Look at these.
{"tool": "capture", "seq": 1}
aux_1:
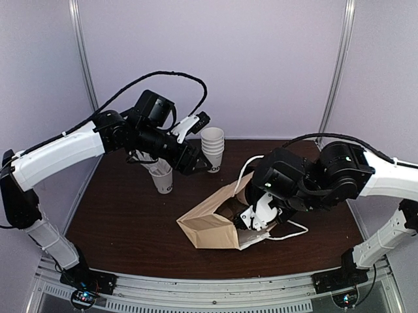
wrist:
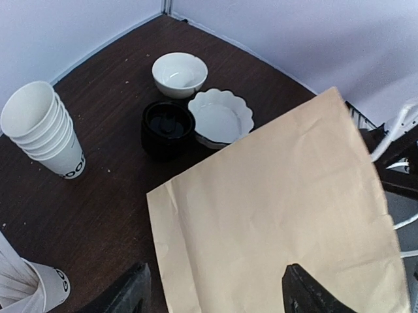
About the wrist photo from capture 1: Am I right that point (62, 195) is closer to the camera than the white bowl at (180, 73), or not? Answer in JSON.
{"value": true}
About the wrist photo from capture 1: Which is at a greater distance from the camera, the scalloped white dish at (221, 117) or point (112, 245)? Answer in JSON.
{"value": "scalloped white dish at (221, 117)"}
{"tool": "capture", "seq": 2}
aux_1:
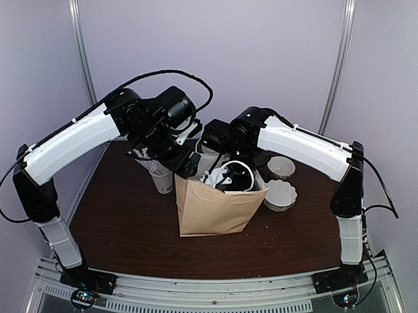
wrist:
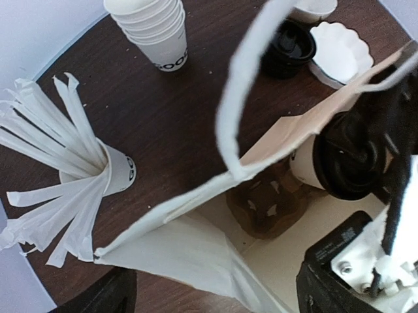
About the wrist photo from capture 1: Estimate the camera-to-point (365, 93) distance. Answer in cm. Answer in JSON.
{"value_cm": 55.4}
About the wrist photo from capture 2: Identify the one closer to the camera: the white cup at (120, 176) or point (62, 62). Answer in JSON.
{"value": "white cup at (120, 176)"}
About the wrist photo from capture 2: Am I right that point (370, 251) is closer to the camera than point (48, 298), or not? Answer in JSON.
{"value": true}
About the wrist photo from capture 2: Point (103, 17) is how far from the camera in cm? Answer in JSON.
{"value_cm": 38.7}
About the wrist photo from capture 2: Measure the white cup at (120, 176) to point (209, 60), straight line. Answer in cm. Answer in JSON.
{"value_cm": 24.7}
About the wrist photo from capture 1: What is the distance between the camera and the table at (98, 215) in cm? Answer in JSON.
{"value_cm": 33.4}
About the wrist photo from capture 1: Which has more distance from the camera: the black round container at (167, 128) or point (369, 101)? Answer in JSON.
{"value": "point (369, 101)"}
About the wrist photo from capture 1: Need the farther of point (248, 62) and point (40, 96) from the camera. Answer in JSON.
{"value": "point (248, 62)"}
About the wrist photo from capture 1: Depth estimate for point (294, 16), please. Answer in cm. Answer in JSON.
{"value_cm": 49.8}
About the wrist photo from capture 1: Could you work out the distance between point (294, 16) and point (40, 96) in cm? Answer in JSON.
{"value_cm": 62.6}
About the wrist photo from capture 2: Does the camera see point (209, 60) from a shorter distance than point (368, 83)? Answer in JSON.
{"value": false}
